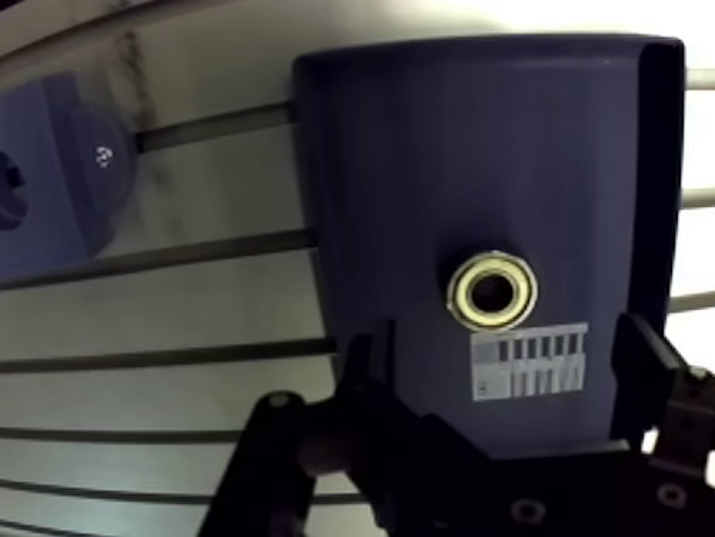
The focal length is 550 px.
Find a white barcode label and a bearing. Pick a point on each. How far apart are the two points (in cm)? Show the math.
White barcode label: pixel (530, 360), depth ≈ 22.9 cm
Bearing: pixel (493, 290), depth ≈ 21.0 cm
Difference in the image plane ≈ 3.6 cm
Depth difference = 22.9 - 21.0 = 1.9 cm
Straight-line distance = sqrt(difference in the image plane^2 + depth difference^2) = sqrt(3.6^2 + 1.9^2) = 4.1 cm
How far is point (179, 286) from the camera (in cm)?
22.1
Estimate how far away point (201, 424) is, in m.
0.255
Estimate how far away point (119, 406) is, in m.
0.252
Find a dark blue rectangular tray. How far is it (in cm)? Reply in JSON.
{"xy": [438, 156], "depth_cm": 19.2}
